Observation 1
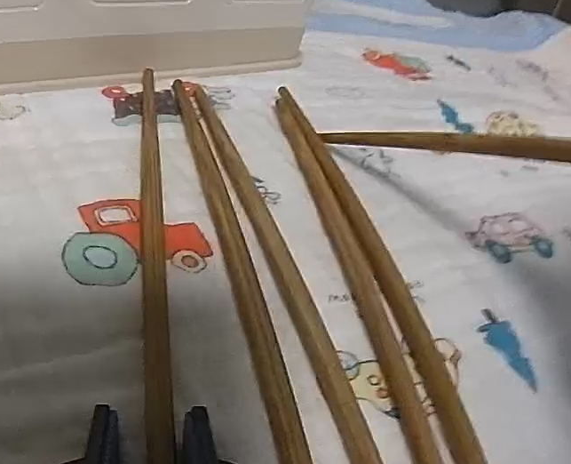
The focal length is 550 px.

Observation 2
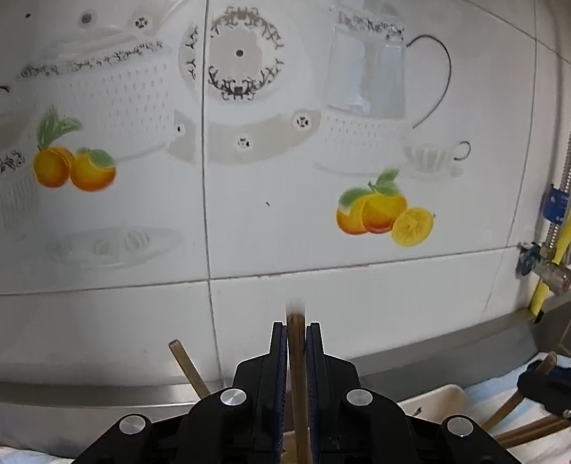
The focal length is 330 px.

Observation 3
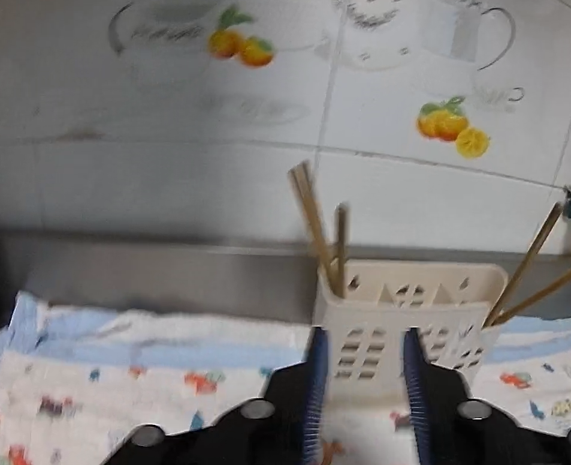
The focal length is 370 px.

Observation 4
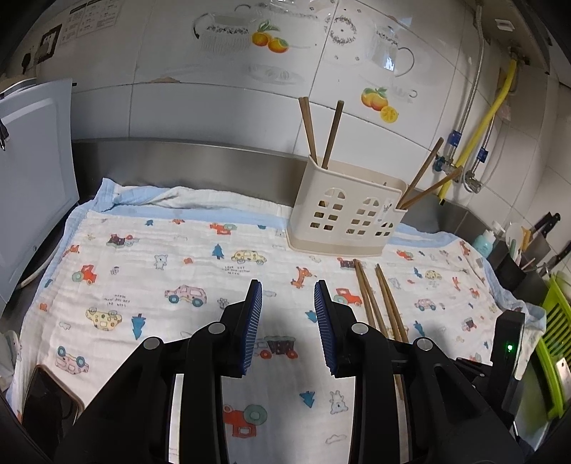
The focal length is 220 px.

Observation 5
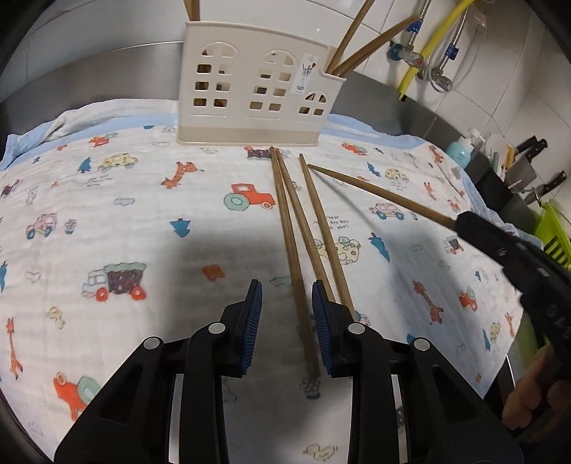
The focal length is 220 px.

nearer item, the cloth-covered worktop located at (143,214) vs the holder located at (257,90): The cloth-covered worktop.
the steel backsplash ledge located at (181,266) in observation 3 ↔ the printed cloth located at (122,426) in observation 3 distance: 18.2 centimeters.
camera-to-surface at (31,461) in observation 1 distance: 10.7 centimeters.
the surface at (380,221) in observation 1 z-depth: 20.5 centimeters.
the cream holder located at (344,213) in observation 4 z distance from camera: 32.2 centimeters.
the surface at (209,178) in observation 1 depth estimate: 18.8 centimeters.
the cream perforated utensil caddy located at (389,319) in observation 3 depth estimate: 28.4 centimeters.
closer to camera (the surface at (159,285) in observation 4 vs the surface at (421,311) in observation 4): The surface at (159,285) in observation 4.
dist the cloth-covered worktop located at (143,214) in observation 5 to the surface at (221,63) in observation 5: 15.7 centimeters.
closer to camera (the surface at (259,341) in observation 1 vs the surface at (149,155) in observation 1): The surface at (259,341) in observation 1.
